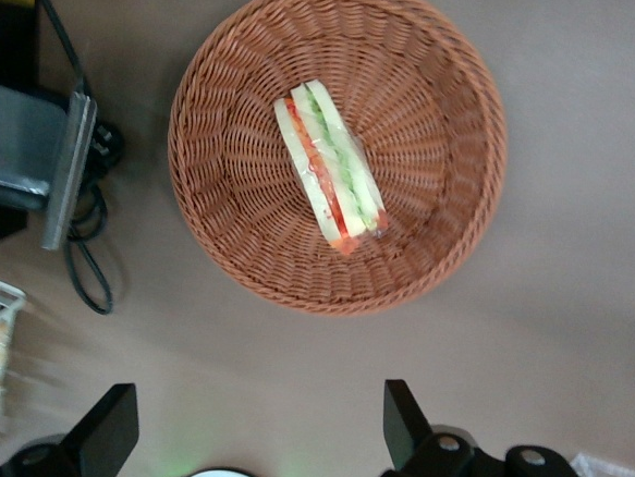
Q: How far back from the lens is the sandwich at x=332, y=167? In millimetres, please.
A: ~340 mm.
Q: need distance the basket at x=426, y=109 to the spot at pixel x=59, y=75
In millimetres, please.
A: ~363 mm.
Q: Depth-wise, the spot at pixel x=223, y=129 or the spot at pixel x=1, y=435: which comes first?
A: The spot at pixel x=223, y=129.
